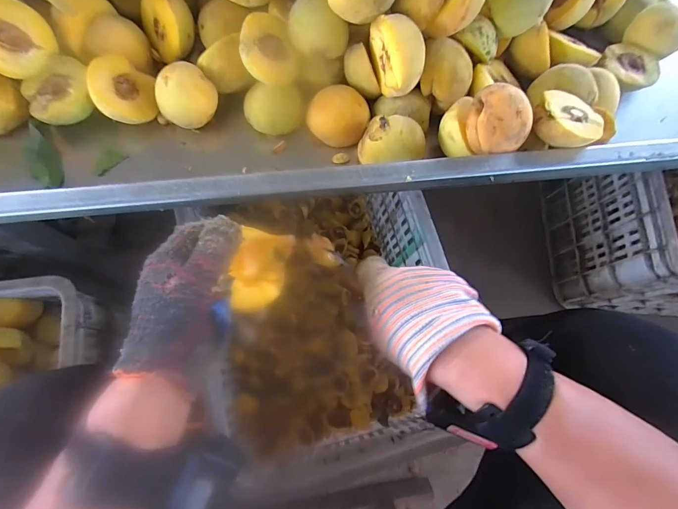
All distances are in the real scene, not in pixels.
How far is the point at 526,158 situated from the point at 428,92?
120mm

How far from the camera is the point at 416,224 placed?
548mm

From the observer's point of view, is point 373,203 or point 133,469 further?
point 373,203

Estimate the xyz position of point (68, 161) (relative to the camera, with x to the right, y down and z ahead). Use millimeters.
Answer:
(-285, -98, 366)

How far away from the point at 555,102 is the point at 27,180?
0.531 m

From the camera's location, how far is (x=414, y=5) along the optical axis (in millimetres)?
338

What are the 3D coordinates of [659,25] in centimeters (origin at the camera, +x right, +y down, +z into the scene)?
(36.9, -26.4, 43.3)

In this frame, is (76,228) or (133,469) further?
(76,228)

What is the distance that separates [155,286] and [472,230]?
0.738 m

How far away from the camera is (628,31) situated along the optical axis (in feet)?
1.484

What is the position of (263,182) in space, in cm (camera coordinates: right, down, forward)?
(-6.9, -6.4, 31.8)

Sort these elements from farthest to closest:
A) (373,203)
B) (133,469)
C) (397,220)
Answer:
(373,203)
(397,220)
(133,469)

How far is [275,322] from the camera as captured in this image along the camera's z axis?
0.584 metres

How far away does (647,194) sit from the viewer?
589 millimetres

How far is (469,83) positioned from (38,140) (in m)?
0.451

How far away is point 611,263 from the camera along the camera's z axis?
26.02 inches

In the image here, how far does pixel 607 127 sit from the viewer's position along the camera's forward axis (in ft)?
1.204

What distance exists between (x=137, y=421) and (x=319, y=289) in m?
0.398

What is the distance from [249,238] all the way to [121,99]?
21.8 centimetres

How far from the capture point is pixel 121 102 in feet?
1.168

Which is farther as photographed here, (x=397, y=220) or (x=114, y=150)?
(x=397, y=220)

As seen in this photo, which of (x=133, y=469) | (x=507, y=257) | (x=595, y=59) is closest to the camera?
(x=133, y=469)

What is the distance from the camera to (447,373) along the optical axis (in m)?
0.260
